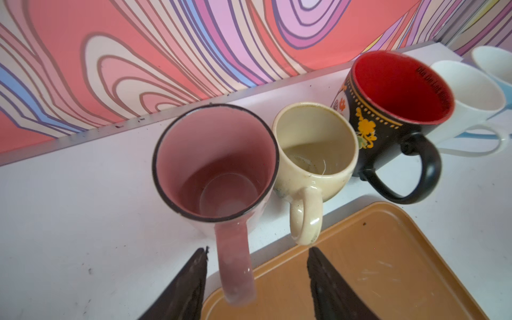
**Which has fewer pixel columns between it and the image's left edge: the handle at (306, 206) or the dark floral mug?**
The handle.

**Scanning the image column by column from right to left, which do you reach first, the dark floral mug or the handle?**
The dark floral mug.

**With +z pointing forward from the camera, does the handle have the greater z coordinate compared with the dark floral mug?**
No.

